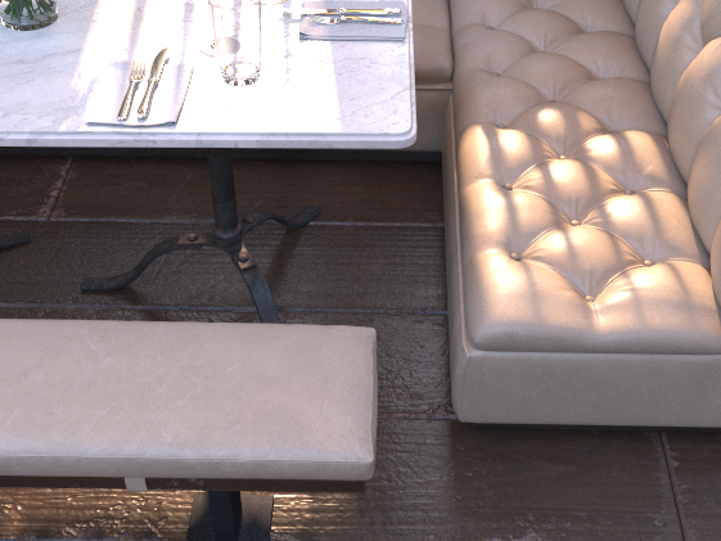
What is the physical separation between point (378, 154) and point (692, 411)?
45.8 inches

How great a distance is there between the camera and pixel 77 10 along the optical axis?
224 cm

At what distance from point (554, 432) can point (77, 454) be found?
38.5 inches

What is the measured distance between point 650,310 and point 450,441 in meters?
0.48

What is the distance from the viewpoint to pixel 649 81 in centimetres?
282

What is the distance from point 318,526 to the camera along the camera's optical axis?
2.10m

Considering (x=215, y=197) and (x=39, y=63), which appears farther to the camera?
(x=215, y=197)

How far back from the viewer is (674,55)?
255 cm

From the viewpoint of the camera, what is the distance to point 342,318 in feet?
8.35

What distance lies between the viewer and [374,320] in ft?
8.32

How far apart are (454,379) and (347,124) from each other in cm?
57

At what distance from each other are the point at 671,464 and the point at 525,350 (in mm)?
398

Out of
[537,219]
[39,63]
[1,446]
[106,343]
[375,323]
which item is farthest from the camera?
[375,323]

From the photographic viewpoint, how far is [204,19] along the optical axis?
7.23ft

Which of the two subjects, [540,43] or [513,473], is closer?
[513,473]

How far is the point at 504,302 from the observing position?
6.90 feet

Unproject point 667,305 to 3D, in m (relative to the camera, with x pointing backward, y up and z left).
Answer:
(-2.10, -0.06, -0.57)

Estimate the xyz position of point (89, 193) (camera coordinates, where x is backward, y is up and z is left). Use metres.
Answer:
(-2.92, 0.20, 0.69)

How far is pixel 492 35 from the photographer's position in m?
2.90

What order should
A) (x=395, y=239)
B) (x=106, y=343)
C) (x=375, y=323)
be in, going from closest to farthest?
(x=106, y=343)
(x=375, y=323)
(x=395, y=239)

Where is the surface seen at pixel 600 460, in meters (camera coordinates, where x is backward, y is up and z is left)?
(-2.22, -0.37, -0.47)

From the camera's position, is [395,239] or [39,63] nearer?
[39,63]

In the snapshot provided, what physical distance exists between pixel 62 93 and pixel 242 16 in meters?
0.35
